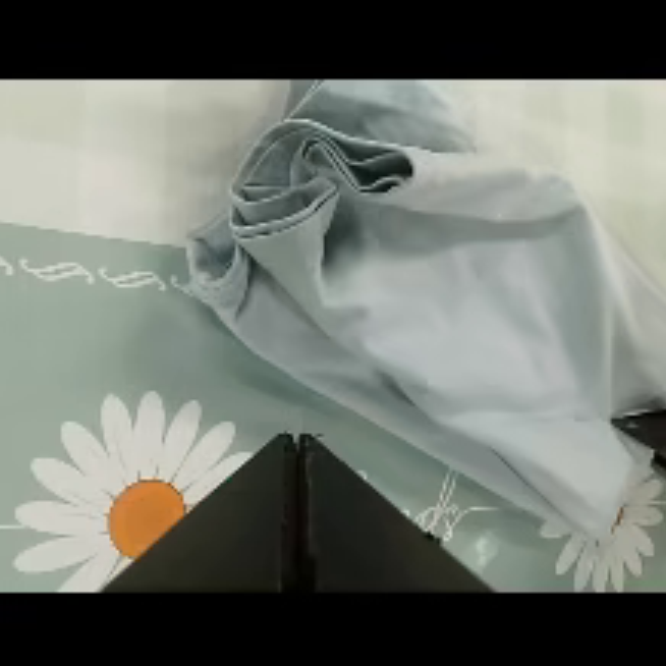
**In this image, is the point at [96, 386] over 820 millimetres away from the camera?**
No.

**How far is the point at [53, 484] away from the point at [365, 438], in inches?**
6.5 inches.

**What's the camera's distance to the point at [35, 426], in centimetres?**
31.9 centimetres.

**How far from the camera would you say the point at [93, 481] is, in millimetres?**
330 millimetres.

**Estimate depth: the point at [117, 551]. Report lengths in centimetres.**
33.3 centimetres.

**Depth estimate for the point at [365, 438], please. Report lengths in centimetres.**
40.6 centimetres.

